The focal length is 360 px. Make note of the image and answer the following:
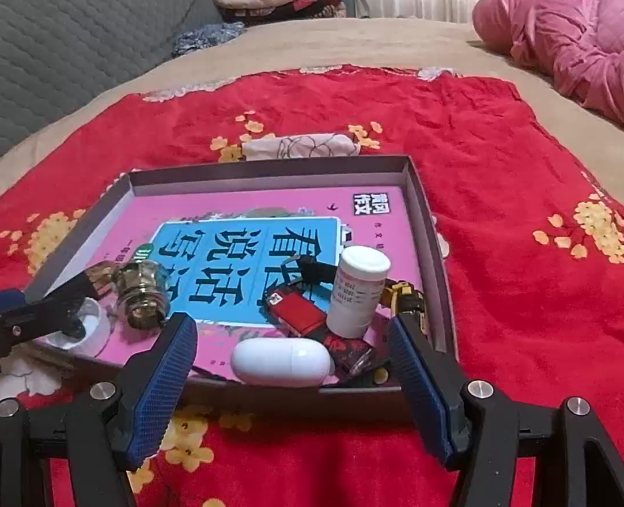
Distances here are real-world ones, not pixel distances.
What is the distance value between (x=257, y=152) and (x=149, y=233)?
159 millimetres

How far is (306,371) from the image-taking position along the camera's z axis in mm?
141

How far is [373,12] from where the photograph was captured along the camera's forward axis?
7.333 ft

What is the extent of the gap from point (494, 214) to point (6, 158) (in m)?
0.900

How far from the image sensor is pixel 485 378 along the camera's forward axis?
0.177 m

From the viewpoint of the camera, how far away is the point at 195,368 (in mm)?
197

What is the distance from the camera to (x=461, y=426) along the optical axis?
0.231 ft

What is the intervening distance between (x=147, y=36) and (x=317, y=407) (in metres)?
1.387

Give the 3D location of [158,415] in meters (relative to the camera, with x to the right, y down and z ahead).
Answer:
(-0.039, 0.043, 0.080)

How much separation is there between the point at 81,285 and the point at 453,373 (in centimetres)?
25.6

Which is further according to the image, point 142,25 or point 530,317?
point 142,25

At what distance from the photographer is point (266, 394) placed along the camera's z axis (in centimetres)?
16.1

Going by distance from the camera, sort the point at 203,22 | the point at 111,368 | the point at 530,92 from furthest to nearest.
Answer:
1. the point at 203,22
2. the point at 530,92
3. the point at 111,368

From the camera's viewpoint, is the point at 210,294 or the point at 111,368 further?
the point at 210,294

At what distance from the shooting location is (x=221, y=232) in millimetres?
298

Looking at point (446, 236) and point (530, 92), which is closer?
point (446, 236)

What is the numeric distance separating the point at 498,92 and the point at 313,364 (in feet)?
1.892

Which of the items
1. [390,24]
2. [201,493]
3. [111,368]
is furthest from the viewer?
[390,24]

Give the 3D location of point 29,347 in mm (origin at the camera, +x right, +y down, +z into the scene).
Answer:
(-200, 72, 190)

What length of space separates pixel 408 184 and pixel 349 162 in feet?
0.193

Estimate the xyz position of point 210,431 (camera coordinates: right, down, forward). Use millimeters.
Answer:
(-55, 101, 176)

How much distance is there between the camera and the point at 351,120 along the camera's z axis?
1.464 ft

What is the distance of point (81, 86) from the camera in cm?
79.5
